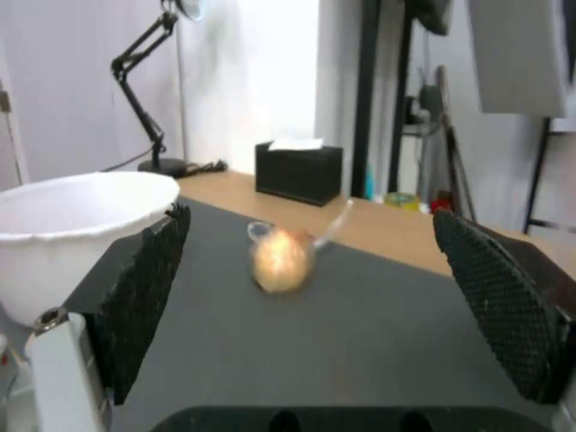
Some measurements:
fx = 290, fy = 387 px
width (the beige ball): 8.5 cm.
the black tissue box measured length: 22.2 cm.
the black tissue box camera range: 69.9 cm.
